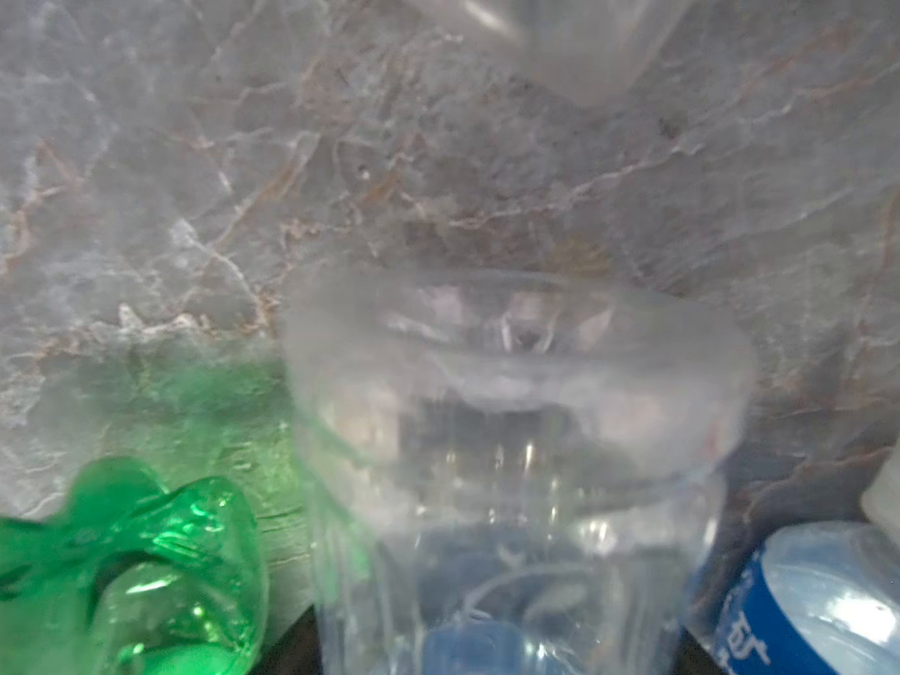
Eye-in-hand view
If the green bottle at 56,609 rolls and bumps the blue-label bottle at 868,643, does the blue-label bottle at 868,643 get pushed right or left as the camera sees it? right
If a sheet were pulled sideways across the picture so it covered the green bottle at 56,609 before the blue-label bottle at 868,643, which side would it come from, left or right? left
